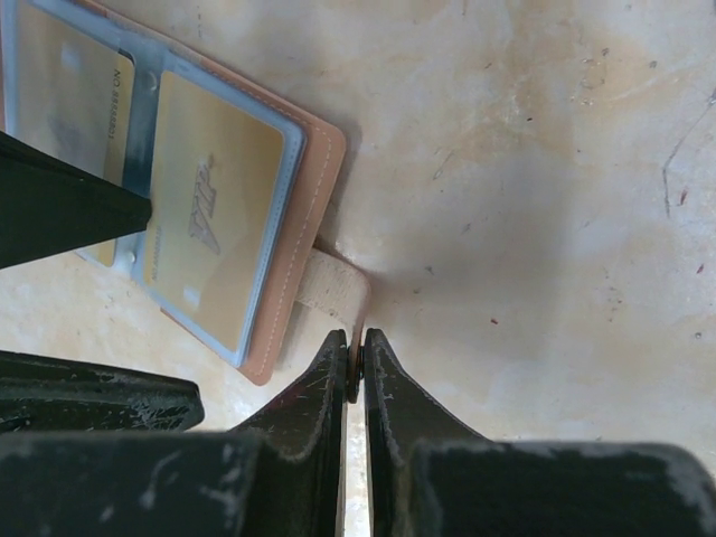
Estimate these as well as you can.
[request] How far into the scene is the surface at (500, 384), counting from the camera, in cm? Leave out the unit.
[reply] 15.1
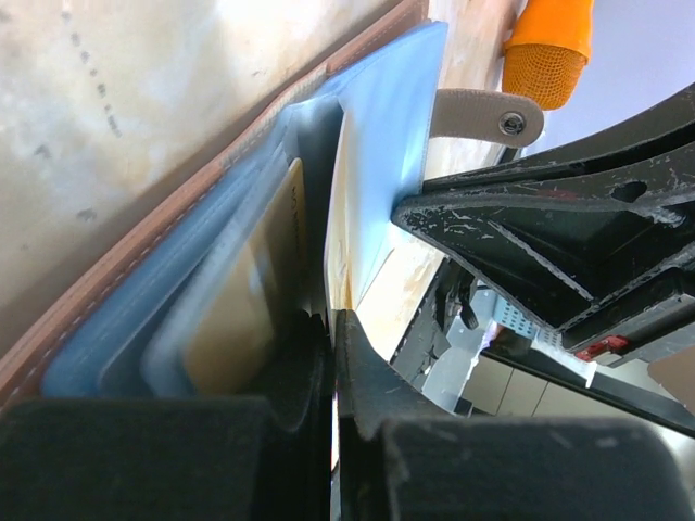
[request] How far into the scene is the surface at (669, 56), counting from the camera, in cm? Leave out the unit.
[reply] 51.2
